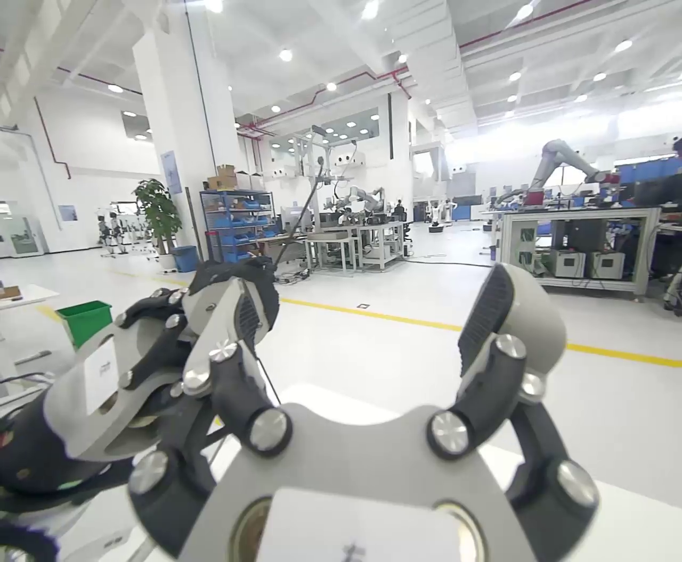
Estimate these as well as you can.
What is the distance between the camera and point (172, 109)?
It's about 3.76 m away.
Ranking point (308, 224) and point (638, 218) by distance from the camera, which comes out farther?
Point (308, 224) is the farther one.
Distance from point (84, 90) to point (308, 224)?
I get 5.59 m.
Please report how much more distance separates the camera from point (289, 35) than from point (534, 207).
Point (289, 35) sits 1.65 m further back.
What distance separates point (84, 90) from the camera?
The depth is 4.91 m.
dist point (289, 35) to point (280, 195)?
Around 3.06 m, point to point.
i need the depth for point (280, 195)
6.02 m or so.
